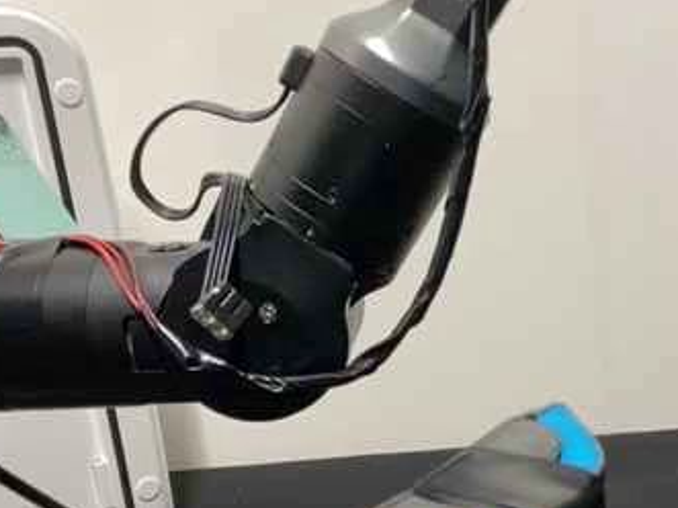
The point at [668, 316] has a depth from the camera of 0.70 metres.
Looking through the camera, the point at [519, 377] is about 0.72 metres away.
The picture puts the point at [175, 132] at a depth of 0.71 metres.
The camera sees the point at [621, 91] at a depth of 0.68 metres.
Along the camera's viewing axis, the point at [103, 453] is 0.61 metres out.
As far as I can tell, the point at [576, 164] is 0.69 metres from the camera.
